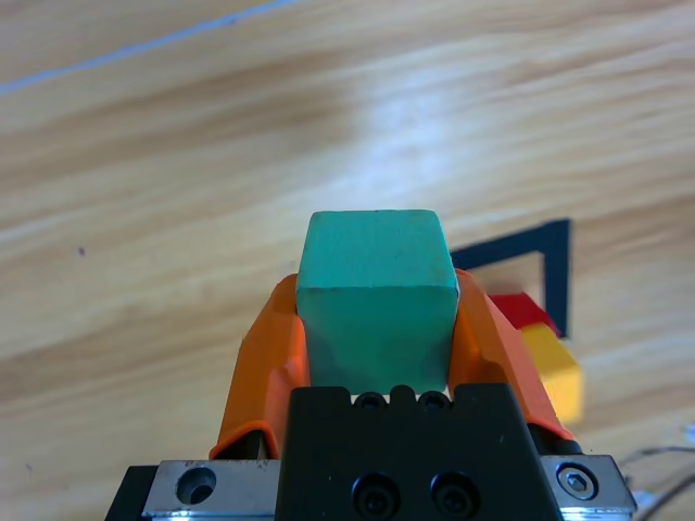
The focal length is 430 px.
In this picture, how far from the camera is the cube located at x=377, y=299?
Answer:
Approximately 110 millimetres.
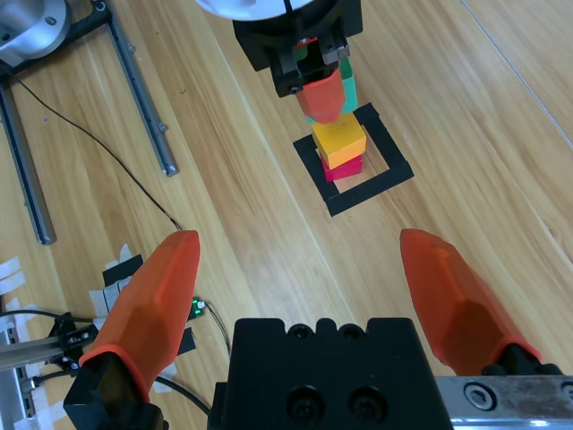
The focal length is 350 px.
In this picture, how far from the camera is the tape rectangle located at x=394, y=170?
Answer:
Approximately 393 millimetres.
